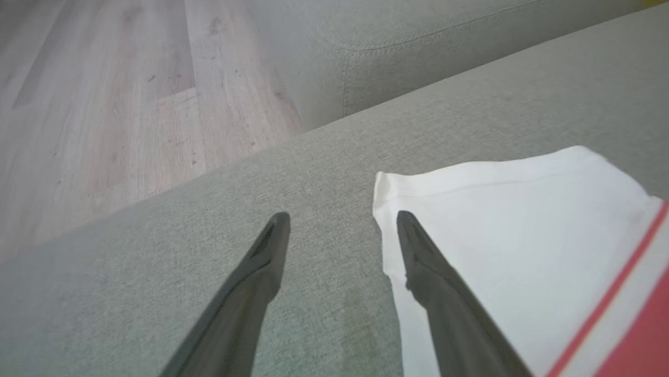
What distance separates the white sleeve at x=514, y=224 from the camera?
Options: 705 millimetres | 407 millimetres | 235 millimetres | 136 millimetres
136 millimetres
Given 2800 millimetres, is pixel x=132, y=15 nearer the camera than that?
Options: No | Yes
Yes
Need depth of pixel x=503, y=242 from the camera.
Options: 65 millimetres | 132 millimetres
132 millimetres
what is distance of pixel x=161, y=229 to the camera
Options: 392 millimetres | 1790 millimetres | 838 millimetres | 184 millimetres
184 millimetres
Which is the far one, pixel x=74, y=168 or pixel x=236, y=22?
Options: pixel x=74, y=168 | pixel x=236, y=22
pixel x=236, y=22
